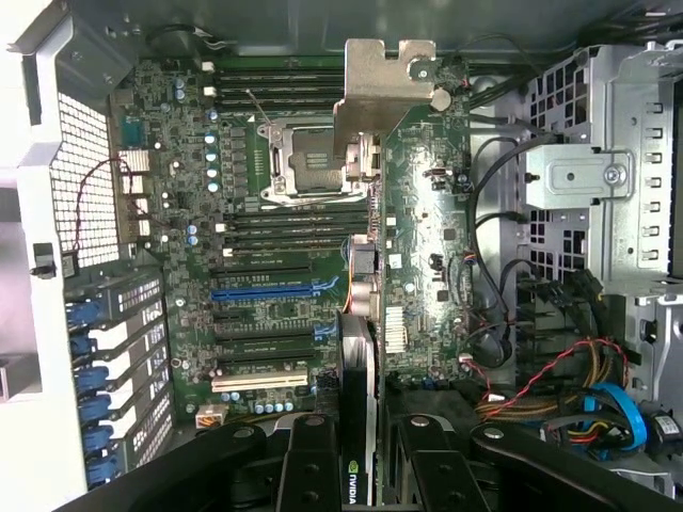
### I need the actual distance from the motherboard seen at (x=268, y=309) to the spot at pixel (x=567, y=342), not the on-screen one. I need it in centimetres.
25.4 cm.

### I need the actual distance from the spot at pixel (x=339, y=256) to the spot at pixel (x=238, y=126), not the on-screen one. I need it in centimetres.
14.5 cm.

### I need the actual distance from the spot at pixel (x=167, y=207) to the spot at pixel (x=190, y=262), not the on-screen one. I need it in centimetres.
5.2 cm.

